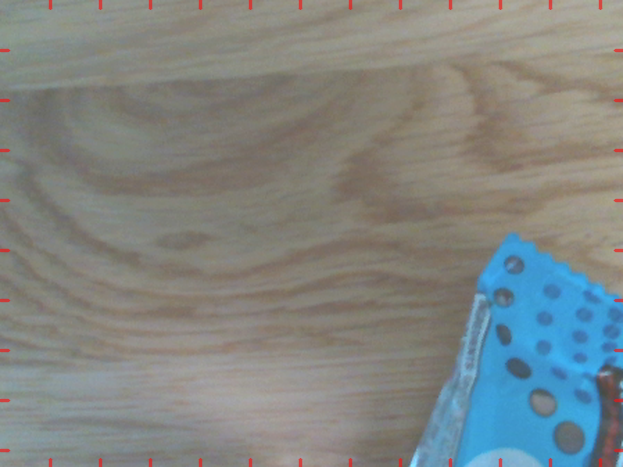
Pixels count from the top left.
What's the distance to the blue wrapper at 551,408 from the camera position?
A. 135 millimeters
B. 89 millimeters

A

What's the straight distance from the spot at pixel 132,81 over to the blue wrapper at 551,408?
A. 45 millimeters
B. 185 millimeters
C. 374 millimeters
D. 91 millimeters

D

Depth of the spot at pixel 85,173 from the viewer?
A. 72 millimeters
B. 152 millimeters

B

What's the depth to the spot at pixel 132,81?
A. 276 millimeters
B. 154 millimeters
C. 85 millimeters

B

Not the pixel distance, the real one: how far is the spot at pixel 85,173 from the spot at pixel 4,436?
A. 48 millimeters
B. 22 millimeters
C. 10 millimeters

A

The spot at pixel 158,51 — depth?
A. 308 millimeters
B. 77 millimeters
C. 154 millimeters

C

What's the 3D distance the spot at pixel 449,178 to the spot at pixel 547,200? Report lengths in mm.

18 millimeters

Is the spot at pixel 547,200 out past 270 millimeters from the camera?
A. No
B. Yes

A

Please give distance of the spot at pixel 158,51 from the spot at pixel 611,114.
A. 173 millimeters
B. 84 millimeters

B

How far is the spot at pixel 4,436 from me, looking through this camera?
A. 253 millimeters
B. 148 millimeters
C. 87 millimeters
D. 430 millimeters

B

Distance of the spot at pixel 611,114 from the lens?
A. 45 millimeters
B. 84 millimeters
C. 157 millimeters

C

